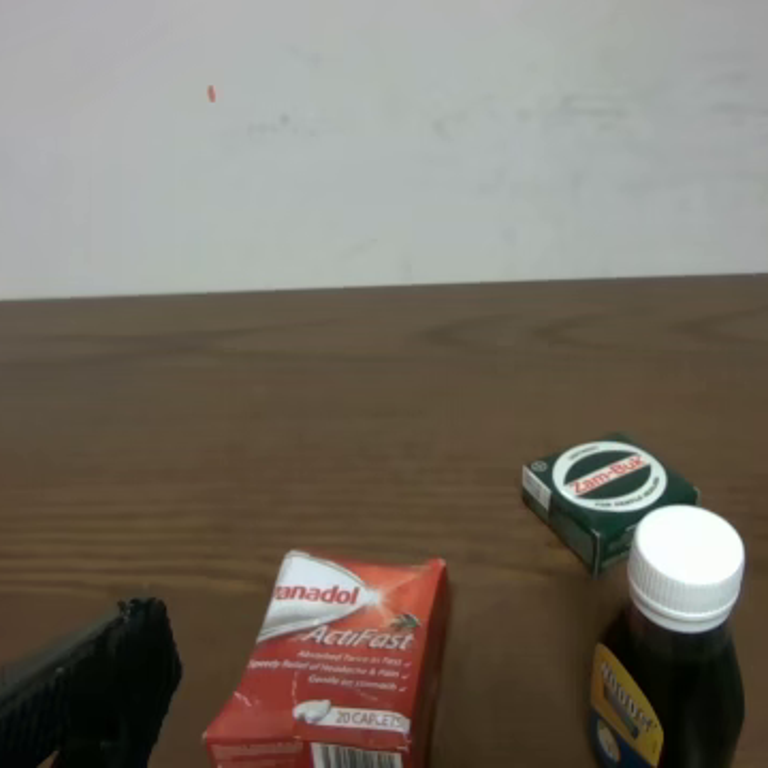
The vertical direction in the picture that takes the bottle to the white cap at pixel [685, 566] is up.
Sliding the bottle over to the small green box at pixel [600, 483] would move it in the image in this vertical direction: up.
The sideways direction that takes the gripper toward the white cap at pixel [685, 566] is right.
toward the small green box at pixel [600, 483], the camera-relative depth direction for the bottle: farther
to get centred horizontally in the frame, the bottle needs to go left.
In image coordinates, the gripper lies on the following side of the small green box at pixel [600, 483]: left.
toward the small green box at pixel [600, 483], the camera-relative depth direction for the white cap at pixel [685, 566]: farther
